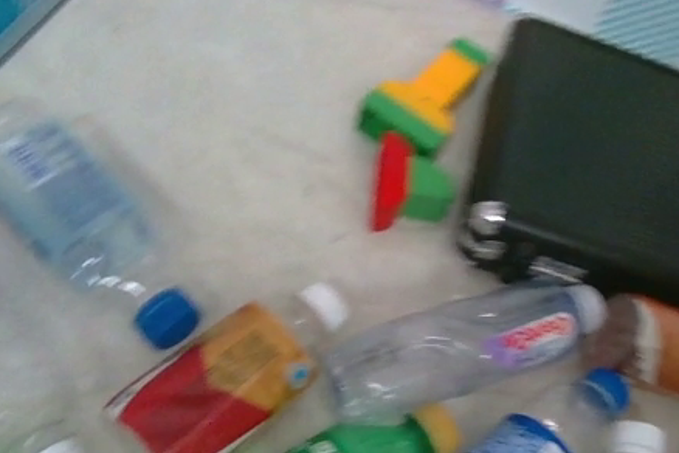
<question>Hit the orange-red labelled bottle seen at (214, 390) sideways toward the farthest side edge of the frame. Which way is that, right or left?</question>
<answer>right</answer>
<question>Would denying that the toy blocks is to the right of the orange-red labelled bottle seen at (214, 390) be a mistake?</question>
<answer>yes</answer>
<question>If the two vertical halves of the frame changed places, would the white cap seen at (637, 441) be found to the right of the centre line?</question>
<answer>no</answer>
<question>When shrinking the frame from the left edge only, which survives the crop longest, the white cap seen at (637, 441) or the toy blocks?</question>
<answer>the white cap</answer>
